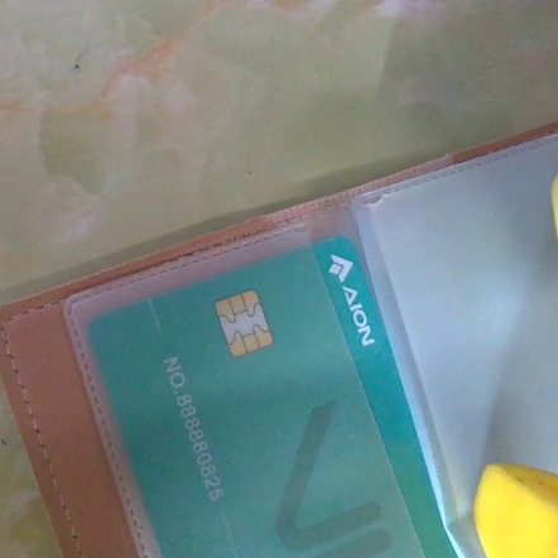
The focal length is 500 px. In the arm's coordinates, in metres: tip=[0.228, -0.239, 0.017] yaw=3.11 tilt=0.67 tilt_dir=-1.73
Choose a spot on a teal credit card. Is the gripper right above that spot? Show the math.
Teal credit card: at (261, 455)
Going straight down, the gripper lands at: (227, 454)
Gap right in the image: about 0.007 m
Gap up in the image: about 0.000 m
Image right, in the arm's axes = (cos(yaw), sin(yaw)) = (cos(3.11), sin(3.11)) = (-1.000, 0.032)
Image up, in the arm's axes = (-sin(yaw), cos(yaw)) = (-0.032, -1.000)
Move = gap right * image right + gap up * image up = 0.007 * (-1.000, 0.032) + 0.000 * (-0.032, -1.000) = (-0.007, 0.000) m
Goal = tip + move = (0.228, -0.239) + (-0.007, 0.000) = (0.221, -0.239) m
Length of the move = sqrt((-0.007)^2 + 0.000^2) = 0.007 m
Lined up (within 0.02 m)? 0.007 < 0.02, so yes
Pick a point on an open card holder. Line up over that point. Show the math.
Open card holder: at (37, 417)
Going straight down, the gripper lands at: (227, 454)
Gap right in the image: about -0.037 m
Gap up in the image: about 0.007 m
Image right, in the arm's axes = (cos(yaw), sin(yaw)) = (cos(3.11), sin(3.11)) = (-1.000, 0.032)
Image up, in the arm's axes = (-sin(yaw), cos(yaw)) = (-0.032, -1.000)
Move = gap right * image right + gap up * image up = -0.037 * (-1.000, 0.032) + 0.007 * (-0.032, -1.000) = (0.037, -0.008) m
Goal = tip + move = (0.228, -0.239) + (0.037, -0.008) = (0.265, -0.247) m
Length of the move = sqrt(0.037^2 + (-0.008)^2) = 0.038 m
Lined up to begin with (within 0.02 m)? 0.038 >= 0.02, so no
